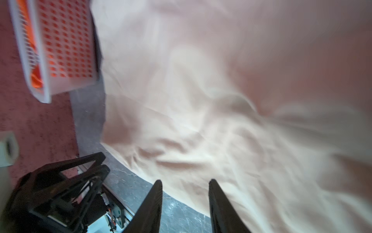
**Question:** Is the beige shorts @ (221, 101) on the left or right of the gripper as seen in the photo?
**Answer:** right

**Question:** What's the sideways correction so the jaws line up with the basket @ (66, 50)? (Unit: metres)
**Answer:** left: 0.235m

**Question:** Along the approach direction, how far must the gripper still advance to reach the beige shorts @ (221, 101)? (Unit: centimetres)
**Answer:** approximately 7.9cm

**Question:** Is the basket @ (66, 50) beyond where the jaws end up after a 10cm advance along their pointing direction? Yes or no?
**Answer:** yes

